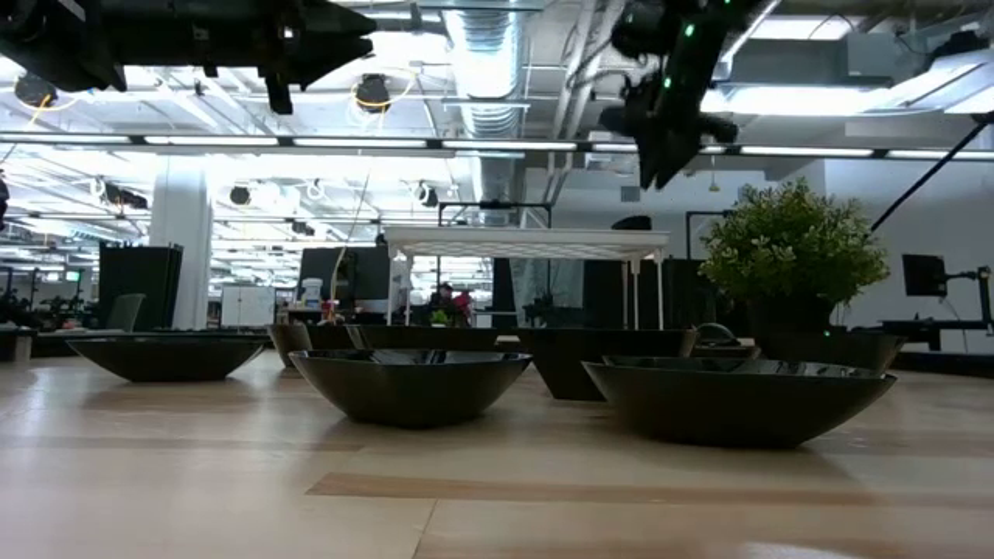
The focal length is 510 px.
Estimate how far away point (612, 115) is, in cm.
59.6
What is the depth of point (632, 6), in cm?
62.3
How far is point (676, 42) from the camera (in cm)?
58.6
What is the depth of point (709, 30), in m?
0.56
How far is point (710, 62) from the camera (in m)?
0.58
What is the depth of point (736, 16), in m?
0.55
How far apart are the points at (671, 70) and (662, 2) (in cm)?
9.4
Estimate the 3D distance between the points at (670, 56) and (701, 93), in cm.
5.7
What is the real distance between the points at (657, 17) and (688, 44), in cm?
5.6
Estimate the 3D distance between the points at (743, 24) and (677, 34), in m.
0.07
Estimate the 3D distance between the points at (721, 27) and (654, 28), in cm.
7.6
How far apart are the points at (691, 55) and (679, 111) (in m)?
0.06
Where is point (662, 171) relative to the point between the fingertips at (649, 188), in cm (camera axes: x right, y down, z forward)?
1.5, -2.2, -0.7
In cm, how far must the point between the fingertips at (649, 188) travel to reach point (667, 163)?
3.8
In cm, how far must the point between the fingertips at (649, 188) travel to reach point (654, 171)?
3.9
